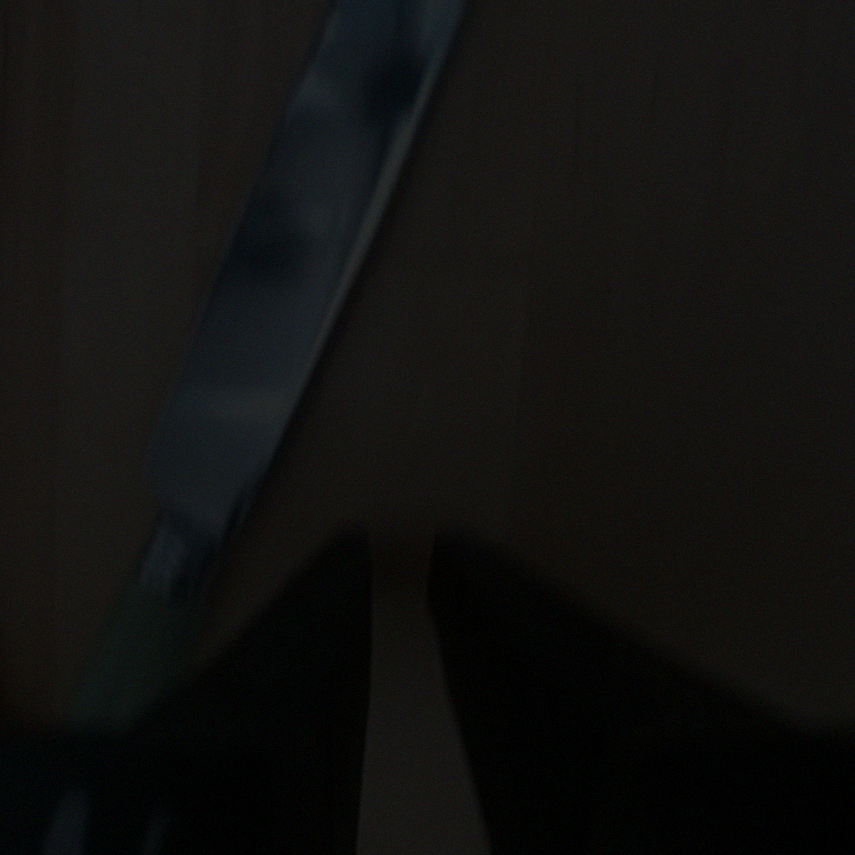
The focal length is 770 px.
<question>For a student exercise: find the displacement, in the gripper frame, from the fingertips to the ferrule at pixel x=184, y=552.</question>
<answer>27 mm left, 11 mm up and 15 mm back</answer>
